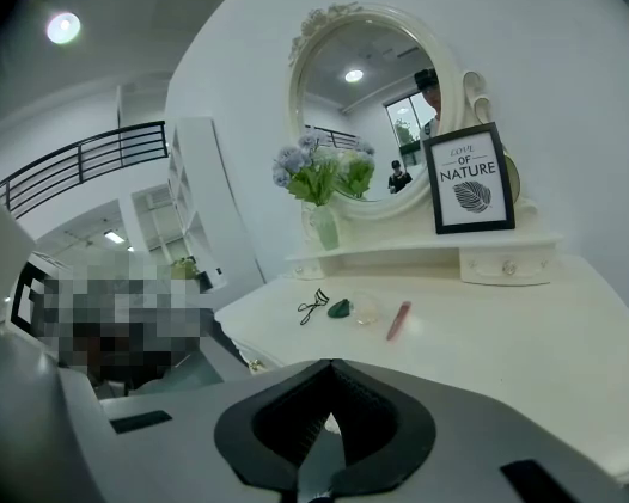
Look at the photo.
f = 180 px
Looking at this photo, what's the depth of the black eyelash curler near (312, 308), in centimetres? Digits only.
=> 39.7
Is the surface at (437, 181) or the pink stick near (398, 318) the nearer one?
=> pink stick near (398, 318)
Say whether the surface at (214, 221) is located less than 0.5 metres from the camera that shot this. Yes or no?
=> No
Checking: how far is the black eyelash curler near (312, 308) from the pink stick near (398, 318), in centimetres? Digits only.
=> 20.0
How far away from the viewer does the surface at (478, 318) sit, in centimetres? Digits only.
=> 18.2
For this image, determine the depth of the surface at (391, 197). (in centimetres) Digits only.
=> 43.3
